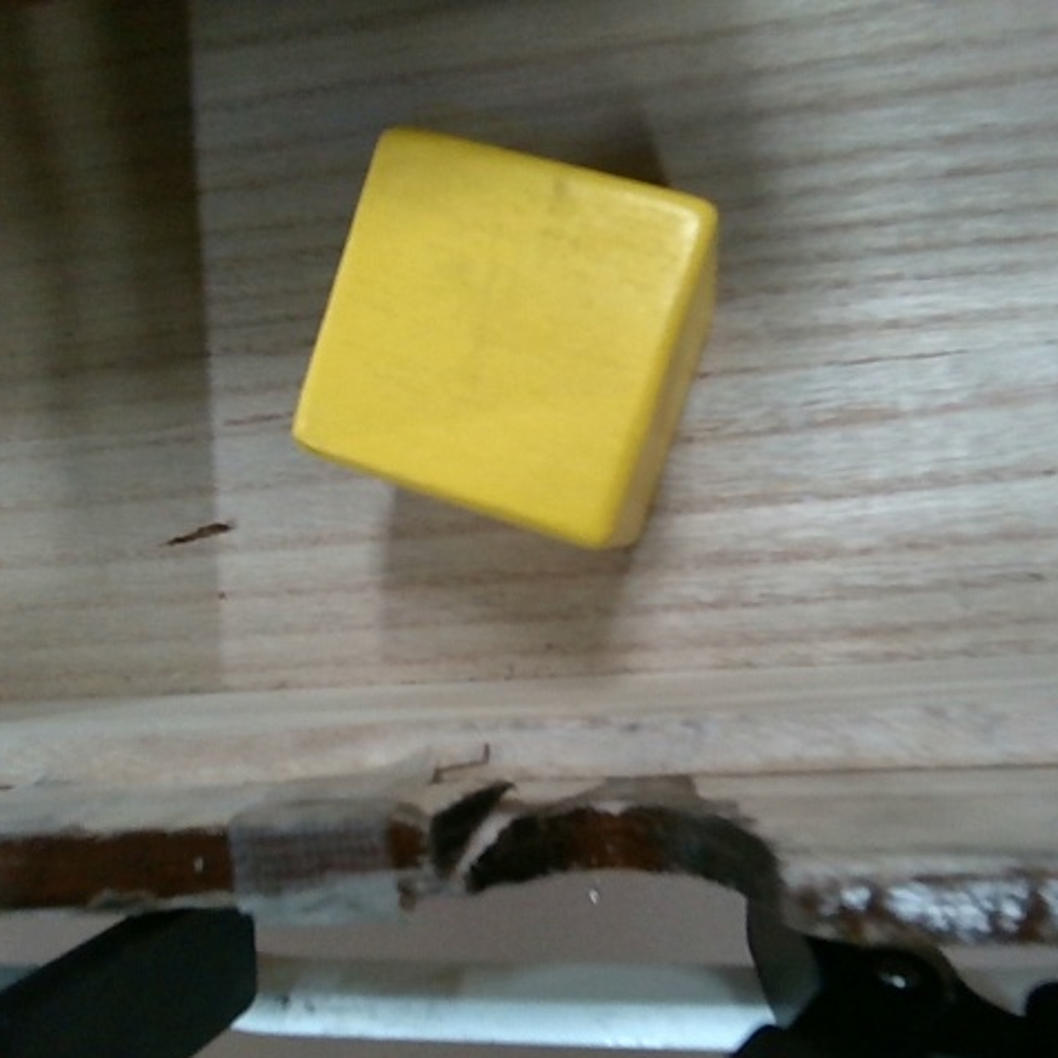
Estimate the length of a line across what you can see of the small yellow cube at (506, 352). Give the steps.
Physical size ≈ 5.9 cm
Endpoints: (461, 502), (565, 162)
Size in pixels = √((565 − 461)² + (502 − 162)²) = 356 px
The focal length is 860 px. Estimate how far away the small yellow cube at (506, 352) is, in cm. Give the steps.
Distance = focal length × physical size ÷ size in pixels = 860 × 5.9 ÷ 356 = 14.3 cm
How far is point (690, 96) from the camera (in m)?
0.187
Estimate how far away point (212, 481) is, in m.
0.206
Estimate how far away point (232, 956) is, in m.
0.143
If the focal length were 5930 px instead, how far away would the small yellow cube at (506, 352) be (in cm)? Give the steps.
Distance = focal length × physical size ÷ size in pixels = 5930 × 5.9 ÷ 356 = 98.3 cm
